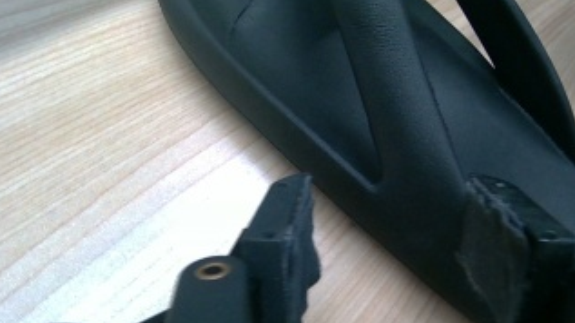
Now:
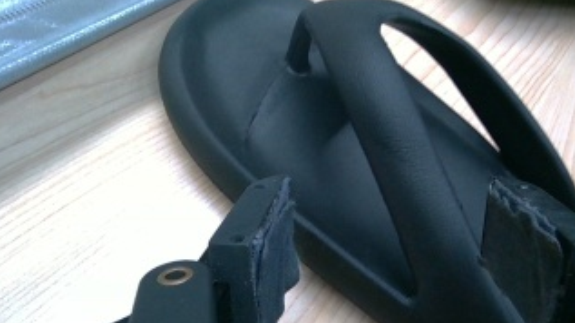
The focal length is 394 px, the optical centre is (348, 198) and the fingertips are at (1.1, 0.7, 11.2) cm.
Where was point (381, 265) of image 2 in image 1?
[350, 151]
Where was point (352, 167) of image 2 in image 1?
[338, 67]
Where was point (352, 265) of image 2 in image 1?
[324, 150]
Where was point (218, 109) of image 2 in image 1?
out of view
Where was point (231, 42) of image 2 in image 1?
out of view
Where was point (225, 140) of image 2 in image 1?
[213, 28]
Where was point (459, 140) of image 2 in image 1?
[453, 53]
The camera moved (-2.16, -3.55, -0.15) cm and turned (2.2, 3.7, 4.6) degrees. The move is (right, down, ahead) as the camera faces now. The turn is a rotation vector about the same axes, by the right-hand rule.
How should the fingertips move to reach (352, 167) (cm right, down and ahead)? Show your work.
Match in image 1: (338, 67)
Lens distortion: small
With the camera's turn undone = (338, 67) rotated by (-2.2, -3.7, -4.6) degrees = (303, 85)
Shift in y = 85 - 167 = -82 px
Pixels from centre = 85 - 198 = -113 px
Depth = (focal length × move down - pixels from centre × move ahead) / shift = (394 × (-3.55) - (-113) × (-0.15)) / (-82) = (-1398.7 - 16.95) / (-82) = -1415.65 / (-82) = 17.3 cm
Right of the camera = (x - centre x) × depth / focal length = (352 - 348) × 17.3 / 394 = 0.2 cm
Down from the camera = (y - centre y) × depth / focal length = (167 - 198) × 17.3 / 394 = -1.4 cm
From the fingertips = (right, down, depth) - fingertips = (0.2, -1.4, 17.3) - (1.1, 0.7, 11.2) = (-0.9, -2.1, 6.1) cm
Between the fingers? no
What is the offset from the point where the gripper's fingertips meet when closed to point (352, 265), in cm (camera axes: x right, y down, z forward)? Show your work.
Match in image 1: (324, 150)
Lens distortion: small
With the camera's turn undone = (324, 150) rotated by (-2.2, -3.7, -4.6) degrees = (295, 168)
Shift in y = 168 - 265 = -97 px
Pixels from centre = 168 - 198 = -30 px
Depth = (focal length × move down - pixels from centre × move ahead) / shift = (394 × (-3.55) - (-30) × (-0.15)) / (-97) = (-1398.7 - 4.5) / (-97) = -1403.2 / (-97) = 14.5 cm
Right of the camera = (x - centre x) × depth / focal length = (352 - 348) × 14.5 / 394 = 0.1 cm
Down from the camera = (y - centre y) × depth / focal length = (265 - 198) × 14.5 / 394 = 2.5 cm
From the fingertips = (right, down, depth) - fingertips = (0.1, 2.5, 14.5) - (1.1, 0.7, 11.2) = (-1.0, 1.8, 3.3) cm
Between the fingers? no
